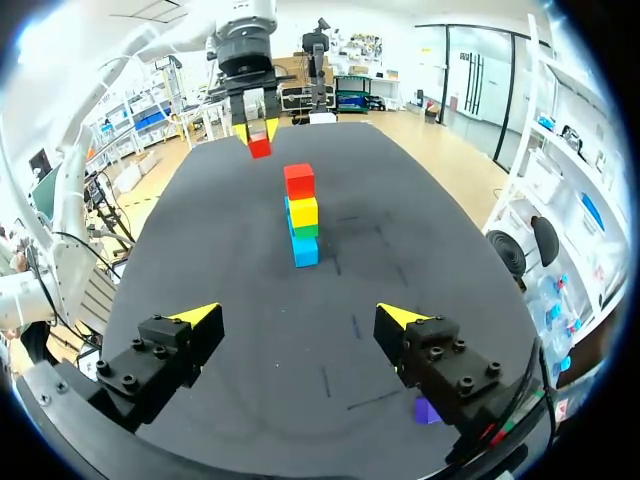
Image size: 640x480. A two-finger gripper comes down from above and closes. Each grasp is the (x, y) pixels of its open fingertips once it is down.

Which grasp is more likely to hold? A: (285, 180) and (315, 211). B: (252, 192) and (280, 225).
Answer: A

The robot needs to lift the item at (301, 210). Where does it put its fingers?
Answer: [[279, 203], [324, 197]]

